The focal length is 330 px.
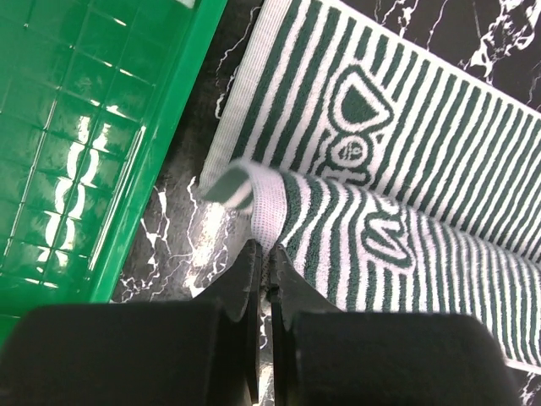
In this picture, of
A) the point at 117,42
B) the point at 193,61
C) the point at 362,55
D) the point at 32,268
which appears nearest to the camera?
the point at 193,61

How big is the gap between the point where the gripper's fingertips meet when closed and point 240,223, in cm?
13.3

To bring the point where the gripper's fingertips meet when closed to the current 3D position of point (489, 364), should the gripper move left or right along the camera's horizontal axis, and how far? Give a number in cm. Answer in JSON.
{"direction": "right", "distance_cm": 2.2}

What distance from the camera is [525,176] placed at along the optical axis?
36.3 cm

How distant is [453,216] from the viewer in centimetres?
34.9

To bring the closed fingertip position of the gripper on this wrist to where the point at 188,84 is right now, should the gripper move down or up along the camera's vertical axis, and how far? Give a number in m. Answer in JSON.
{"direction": "up", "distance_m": 0.078}

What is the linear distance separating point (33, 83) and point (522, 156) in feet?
1.47

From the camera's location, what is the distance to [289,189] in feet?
0.59

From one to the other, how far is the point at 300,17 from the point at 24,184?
230mm

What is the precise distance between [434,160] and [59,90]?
0.32 metres

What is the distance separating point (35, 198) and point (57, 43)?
0.10m

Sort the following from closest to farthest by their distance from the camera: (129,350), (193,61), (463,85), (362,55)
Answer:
1. (129,350)
2. (193,61)
3. (362,55)
4. (463,85)

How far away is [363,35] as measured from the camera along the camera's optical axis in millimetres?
262

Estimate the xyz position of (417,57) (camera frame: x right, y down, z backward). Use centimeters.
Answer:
(12.5, -12.8, -28.1)

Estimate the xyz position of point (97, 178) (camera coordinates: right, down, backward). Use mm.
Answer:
(-125, -20, -235)

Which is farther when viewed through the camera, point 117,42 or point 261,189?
point 117,42

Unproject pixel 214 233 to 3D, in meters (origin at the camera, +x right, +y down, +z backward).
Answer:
(-0.048, 0.023, -0.276)

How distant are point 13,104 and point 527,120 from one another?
0.45 metres

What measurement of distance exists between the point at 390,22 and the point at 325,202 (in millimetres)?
175

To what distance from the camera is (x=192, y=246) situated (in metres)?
0.27

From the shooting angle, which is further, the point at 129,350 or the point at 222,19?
the point at 222,19

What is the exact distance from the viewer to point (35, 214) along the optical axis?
0.753ft

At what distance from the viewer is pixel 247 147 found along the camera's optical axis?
26.2cm

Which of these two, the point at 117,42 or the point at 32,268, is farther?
the point at 32,268

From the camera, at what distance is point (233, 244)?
284 millimetres

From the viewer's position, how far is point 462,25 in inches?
11.24

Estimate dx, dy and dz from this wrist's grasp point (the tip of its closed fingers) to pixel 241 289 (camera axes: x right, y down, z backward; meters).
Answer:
(-0.006, 0.003, 0.063)
